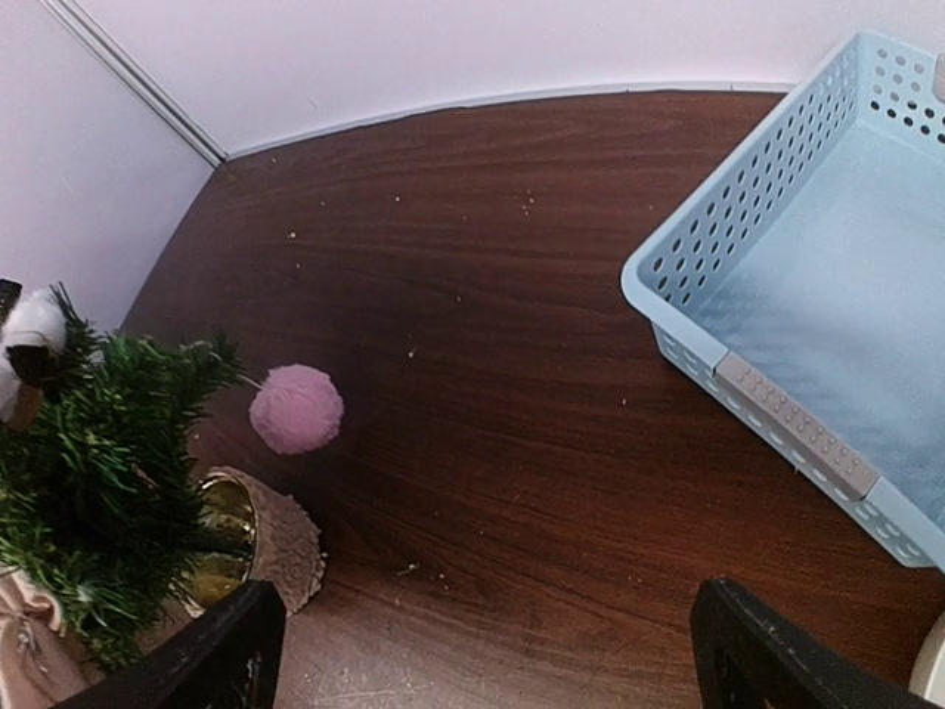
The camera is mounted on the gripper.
**Shift the hand to face the white cotton tuft at [45, 324]: how much over and up or down?
(A) right 20 cm, then up 3 cm (B) left 20 cm, then up 3 cm (C) right 20 cm, then down 3 cm (D) left 20 cm, then down 3 cm**
B

**At what distance from the camera does the white cotton tuft at [45, 324] appear?
(A) 65 cm (B) 33 cm (C) 16 cm**
C

**The distance from the gripper fingertips to the pink pompom at [297, 409] is what?
(A) 11 cm (B) 16 cm (C) 24 cm**
C

